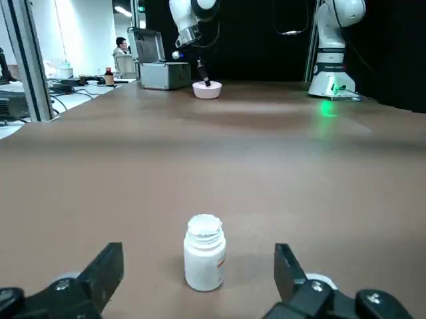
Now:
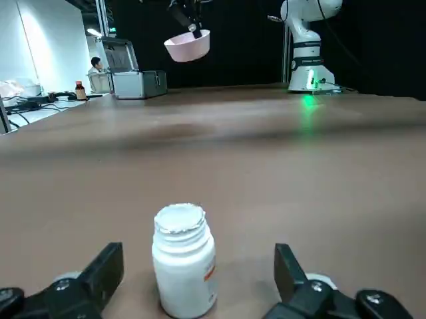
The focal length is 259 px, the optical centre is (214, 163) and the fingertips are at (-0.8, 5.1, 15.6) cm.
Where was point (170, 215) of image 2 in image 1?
[198, 222]
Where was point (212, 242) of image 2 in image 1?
[224, 243]
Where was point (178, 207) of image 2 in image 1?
[204, 216]
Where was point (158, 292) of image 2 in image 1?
[184, 271]
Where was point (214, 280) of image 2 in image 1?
[223, 267]
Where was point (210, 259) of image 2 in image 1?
[221, 254]
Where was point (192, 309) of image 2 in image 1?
[206, 285]
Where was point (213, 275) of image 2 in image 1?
[223, 264]
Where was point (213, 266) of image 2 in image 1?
[223, 259]
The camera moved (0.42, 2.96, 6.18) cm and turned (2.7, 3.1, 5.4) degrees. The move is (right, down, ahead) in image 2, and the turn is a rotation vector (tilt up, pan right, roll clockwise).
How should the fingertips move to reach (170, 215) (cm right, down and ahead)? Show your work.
Match in image 1: (198, 222)
Lens distortion: small
Corrected for the turn = (198, 222) rotated by (-2.7, -3.1, -5.4) degrees = (190, 237)
Shift in y = 237 - 215 = 22 px
Pixels from centre = 237 - 163 = 74 px
Depth = (focal length * move down - pixels from centre * move ahead) / shift = (259 * 2.96 - 74 * 6.18) / 22 = (766.64 - 457.32) / 22 = 309.32 / 22 = 14.1 cm
Right of the camera = (x - centre x) * depth / focal length = (170 - 214) * 14.1 / 259 = -2.4 cm
Down from the camera = (y - centre y) * depth / focal length = (215 - 163) * 14.1 / 259 = 2.8 cm
From the fingertips = (right, down, depth) - fingertips = (-2.4, 2.8, 14.1) - (-0.8, 5.1, 15.6) = (-1.6, -2.3, -1.5) cm
Would closing now pinch that exact spot? no
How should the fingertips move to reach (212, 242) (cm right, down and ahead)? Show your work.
Match in image 1: (224, 243)
Lens distortion: small, but the parallax is too slight for a reliable depth
Depth ~ 13.9 cm
Right of the camera = (x - centre x) * depth / focal length = (212 - 214) * 13.9 / 259 = -0.1 cm
Down from the camera = (y - centre y) * depth / focal length = (242 - 163) * 13.9 / 259 = 4.2 cm
From the fingertips = (right, down, depth) - fingertips = (-0.1, 4.2, 13.9) - (-0.8, 5.1, 15.6) = (0.7, -0.9, -1.7) cm
Would closing now pinch that exact spot? maybe
